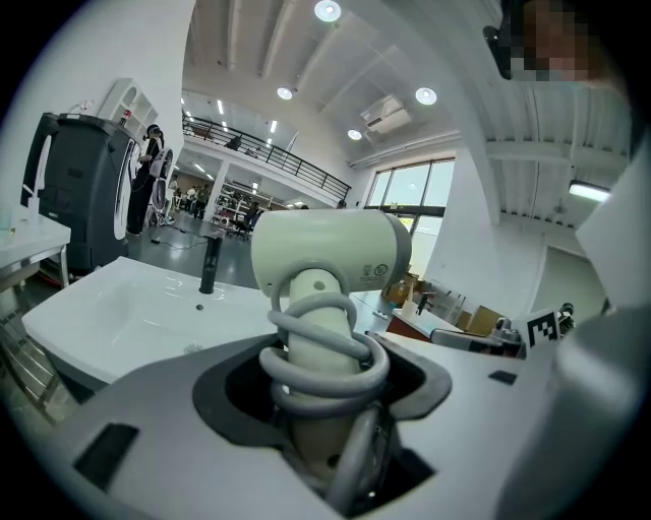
Question: Does this frame include the hair dryer? (yes/no)
Answer: Yes.

Question: What is the distance between the camera and point (x=208, y=224)? (Unit: feet) Answer in a sentence.
Answer: The distance from the camera to point (x=208, y=224) comes out to 12.9 ft.

